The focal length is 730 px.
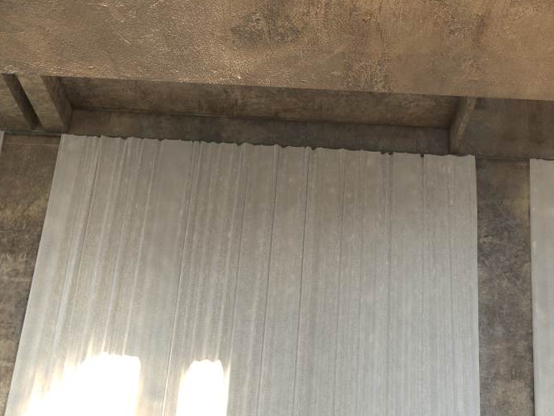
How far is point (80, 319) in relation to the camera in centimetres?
1236

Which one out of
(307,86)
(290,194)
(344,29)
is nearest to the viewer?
(344,29)

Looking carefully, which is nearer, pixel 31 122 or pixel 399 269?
pixel 399 269

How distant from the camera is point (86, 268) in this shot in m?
12.8

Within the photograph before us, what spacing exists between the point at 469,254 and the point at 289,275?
10.4 feet

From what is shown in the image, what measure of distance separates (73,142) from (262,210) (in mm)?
3790

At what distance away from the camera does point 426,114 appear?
14005 mm

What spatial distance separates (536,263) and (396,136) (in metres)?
3.54

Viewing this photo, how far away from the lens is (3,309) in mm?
12613

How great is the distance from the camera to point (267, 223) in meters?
13.2

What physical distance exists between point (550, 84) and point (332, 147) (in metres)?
9.59

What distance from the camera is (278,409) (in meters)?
11.5

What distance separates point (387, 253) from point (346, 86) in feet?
27.8

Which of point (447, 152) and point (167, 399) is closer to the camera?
point (167, 399)

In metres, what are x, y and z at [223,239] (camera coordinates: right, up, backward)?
(-0.94, -0.56, -13.06)

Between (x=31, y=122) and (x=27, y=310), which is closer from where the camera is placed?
(x=27, y=310)

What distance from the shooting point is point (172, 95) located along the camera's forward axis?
14.0 meters

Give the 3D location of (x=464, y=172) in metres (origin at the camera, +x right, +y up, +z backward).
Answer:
(3.40, 0.61, -13.66)

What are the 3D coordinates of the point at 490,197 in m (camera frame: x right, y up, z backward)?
(3.87, 0.16, -13.58)

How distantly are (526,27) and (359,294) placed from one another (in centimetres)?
868

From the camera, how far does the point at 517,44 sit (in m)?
4.32

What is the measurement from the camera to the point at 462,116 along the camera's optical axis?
43.1 feet

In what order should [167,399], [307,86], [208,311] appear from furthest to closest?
[208,311] > [167,399] > [307,86]
